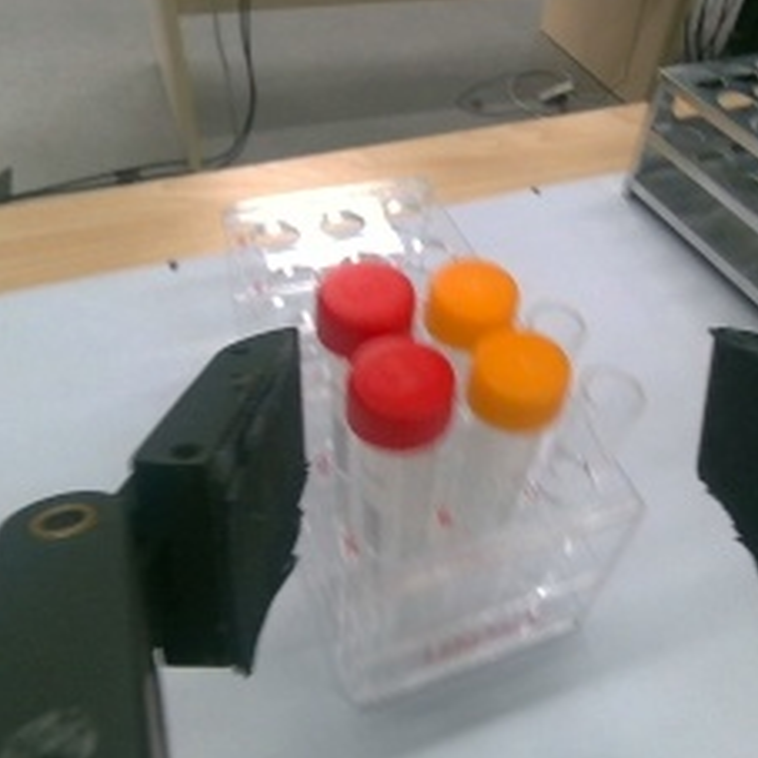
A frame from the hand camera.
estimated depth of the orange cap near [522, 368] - 14.7 cm.
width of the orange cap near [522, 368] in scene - 2.0 cm.
